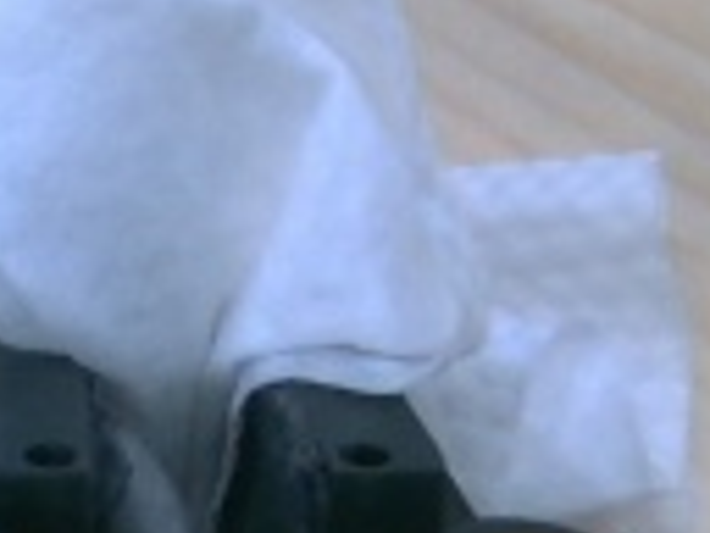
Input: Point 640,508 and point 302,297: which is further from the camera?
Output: point 640,508
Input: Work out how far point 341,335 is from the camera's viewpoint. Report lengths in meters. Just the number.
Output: 0.073
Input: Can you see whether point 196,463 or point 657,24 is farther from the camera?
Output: point 657,24
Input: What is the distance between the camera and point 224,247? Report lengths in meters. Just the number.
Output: 0.071
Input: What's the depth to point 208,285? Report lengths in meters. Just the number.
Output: 0.072
